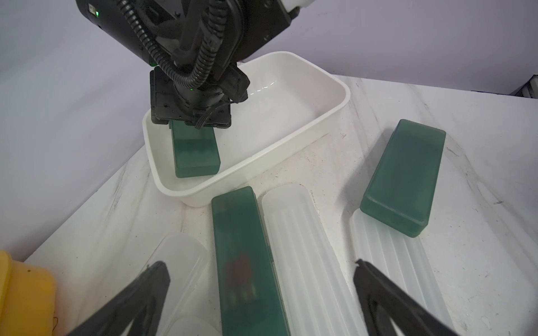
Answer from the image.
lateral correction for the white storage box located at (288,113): right
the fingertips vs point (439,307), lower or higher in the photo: higher
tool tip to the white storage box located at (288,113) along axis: 0.37 meters
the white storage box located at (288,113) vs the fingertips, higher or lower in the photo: higher
